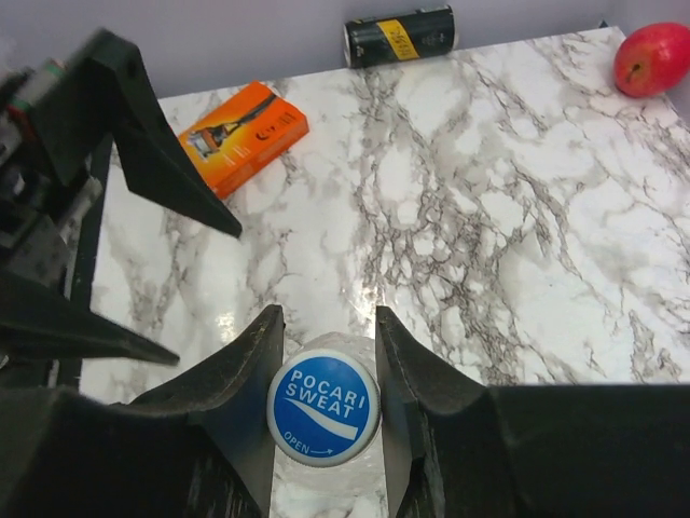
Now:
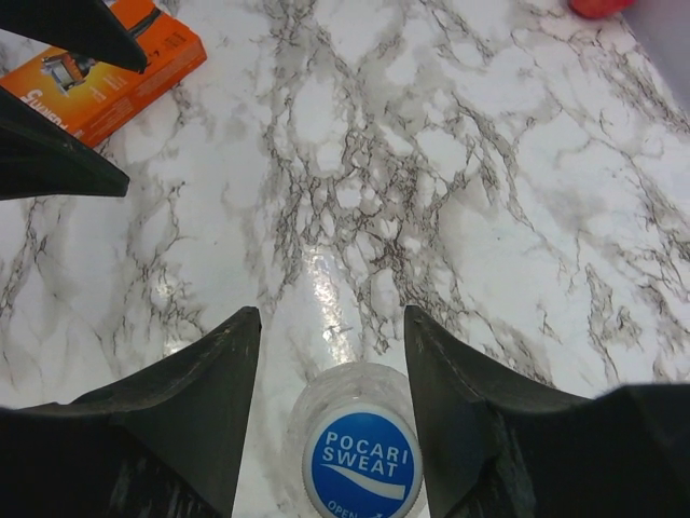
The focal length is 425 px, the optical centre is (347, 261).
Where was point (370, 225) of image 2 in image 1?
[441, 269]
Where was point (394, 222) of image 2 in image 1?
[461, 268]
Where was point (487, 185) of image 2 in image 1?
[541, 239]
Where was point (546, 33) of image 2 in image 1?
[594, 110]
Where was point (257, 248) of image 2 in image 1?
[348, 285]
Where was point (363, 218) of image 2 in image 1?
[435, 264]
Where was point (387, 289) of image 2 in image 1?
[455, 323]
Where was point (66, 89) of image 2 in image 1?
[205, 156]
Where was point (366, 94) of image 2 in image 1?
[438, 161]
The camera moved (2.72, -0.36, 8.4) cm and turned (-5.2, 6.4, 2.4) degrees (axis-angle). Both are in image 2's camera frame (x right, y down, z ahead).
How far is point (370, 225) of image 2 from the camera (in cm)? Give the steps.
Same point in image 1: (441, 269)
Lens distortion: small
Without the rotation = (441, 269) rotated by (5.2, -6.4, -2.4) degrees = (392, 228)
Shift in x = 392 - 370 = 22 px
Pixels from centre = 392 - 347 = 45 px
Depth = (focal length · move right - pixels from centre · move ahead) / shift = (425 · 2.72 - 45 · 8.4) / 22 = (1156 - 378) / 22 = 778 / 22 = 35.4 cm
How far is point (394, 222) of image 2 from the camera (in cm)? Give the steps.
Same point in image 1: (461, 268)
Lens distortion: small
Without the rotation = (461, 268) rotated by (5.2, -6.4, -2.4) degrees = (411, 226)
Shift in x = 411 - 394 = 17 px
Pixels from centre = 411 - 347 = 64 px
Depth = (focal length · move right - pixels from centre · move ahead) / shift = (425 · 2.72 - 64 · 8.4) / 17 = (1156 - 537.6) / 17 = 618.4 / 17 = 36.4 cm
